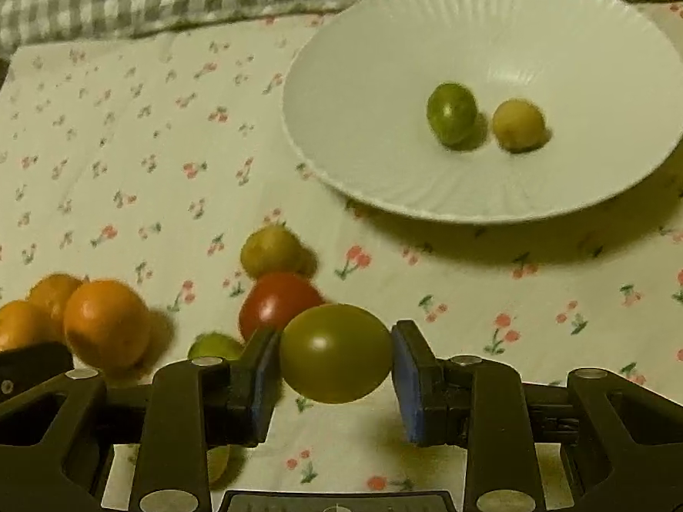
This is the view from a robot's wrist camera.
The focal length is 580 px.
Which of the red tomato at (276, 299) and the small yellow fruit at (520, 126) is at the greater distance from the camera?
The more distant is the small yellow fruit.

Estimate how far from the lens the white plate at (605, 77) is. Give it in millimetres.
About 288 mm from the camera.

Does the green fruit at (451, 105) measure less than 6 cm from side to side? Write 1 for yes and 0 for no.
1

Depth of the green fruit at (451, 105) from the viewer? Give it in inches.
11.2 in, roughly.

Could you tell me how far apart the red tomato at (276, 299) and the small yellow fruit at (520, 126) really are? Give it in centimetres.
About 14.5 cm.

